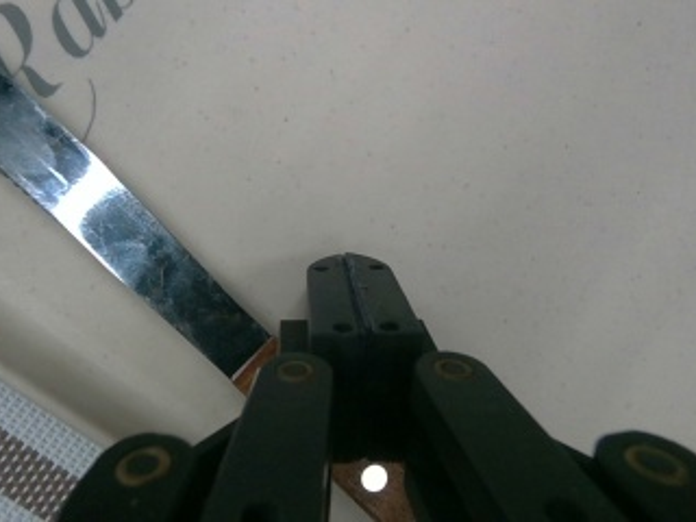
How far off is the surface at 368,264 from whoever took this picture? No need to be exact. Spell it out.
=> Eleven centimetres.
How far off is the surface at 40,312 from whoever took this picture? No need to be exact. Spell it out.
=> Ten centimetres.
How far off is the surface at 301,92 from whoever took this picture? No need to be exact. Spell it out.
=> Eleven centimetres.
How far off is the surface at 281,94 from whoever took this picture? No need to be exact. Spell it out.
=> Eleven centimetres.
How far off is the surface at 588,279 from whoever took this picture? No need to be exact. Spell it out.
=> Thirteen centimetres.
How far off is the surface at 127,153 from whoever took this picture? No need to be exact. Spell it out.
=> Ten centimetres.
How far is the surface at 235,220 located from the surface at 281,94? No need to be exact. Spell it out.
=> Three centimetres.
